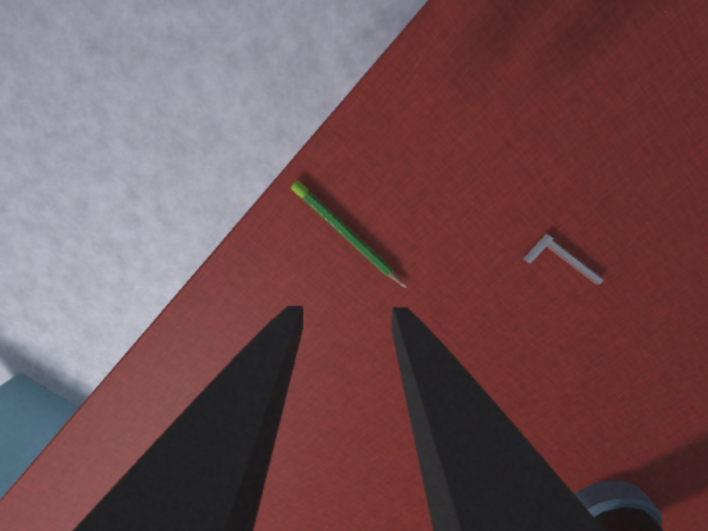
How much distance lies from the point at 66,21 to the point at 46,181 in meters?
0.494

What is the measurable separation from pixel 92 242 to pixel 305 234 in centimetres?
129.7

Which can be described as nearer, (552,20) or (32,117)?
(552,20)

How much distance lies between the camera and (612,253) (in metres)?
0.243

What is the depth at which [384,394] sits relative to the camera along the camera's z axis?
0.290m

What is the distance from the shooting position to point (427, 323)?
0.265m

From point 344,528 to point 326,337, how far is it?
0.241 metres

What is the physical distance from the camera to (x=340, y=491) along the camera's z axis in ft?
1.091

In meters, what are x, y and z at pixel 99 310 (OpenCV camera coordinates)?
(-0.990, 0.175, 1.263)

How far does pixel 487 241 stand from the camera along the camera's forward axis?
0.241 metres

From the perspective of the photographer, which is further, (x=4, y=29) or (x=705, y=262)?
(x=4, y=29)

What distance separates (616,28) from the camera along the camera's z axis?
0.195 metres

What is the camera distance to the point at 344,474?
1.064 ft

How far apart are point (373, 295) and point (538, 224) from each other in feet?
0.434

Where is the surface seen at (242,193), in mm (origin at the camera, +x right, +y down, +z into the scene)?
(-379, -244, 1105)

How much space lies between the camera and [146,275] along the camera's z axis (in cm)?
121.1

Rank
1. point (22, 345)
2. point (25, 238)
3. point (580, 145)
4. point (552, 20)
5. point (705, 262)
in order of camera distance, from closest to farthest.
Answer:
point (552, 20) → point (580, 145) → point (705, 262) → point (25, 238) → point (22, 345)
